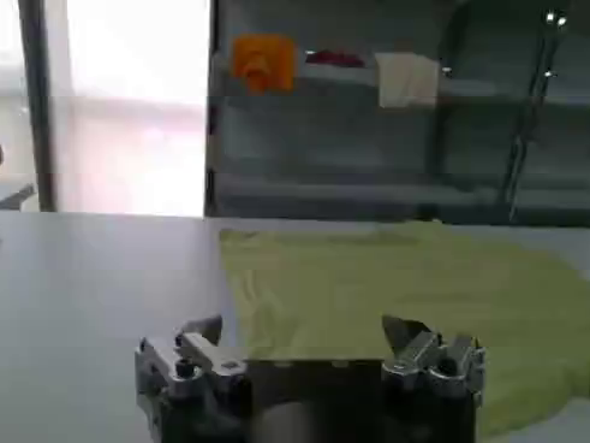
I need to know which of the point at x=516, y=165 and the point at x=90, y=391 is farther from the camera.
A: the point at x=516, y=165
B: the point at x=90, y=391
A
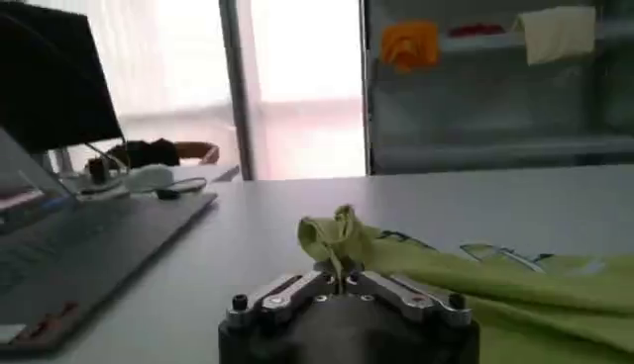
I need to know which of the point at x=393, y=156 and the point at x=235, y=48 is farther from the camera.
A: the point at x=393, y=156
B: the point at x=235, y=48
B
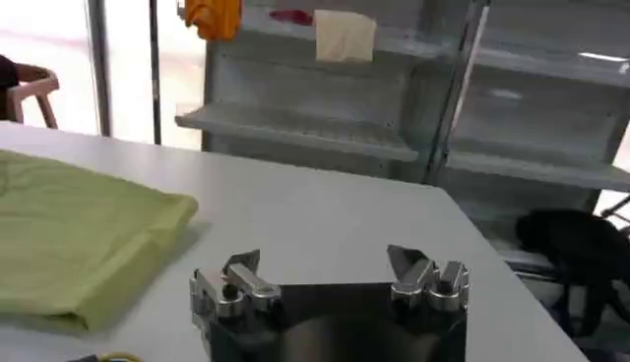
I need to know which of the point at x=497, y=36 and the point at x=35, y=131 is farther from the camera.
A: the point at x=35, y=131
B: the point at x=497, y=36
B
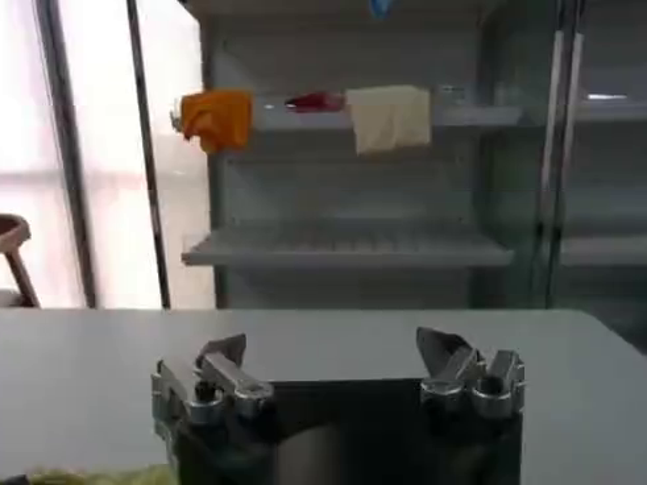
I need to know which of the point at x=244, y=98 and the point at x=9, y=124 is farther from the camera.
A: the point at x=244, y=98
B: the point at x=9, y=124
B
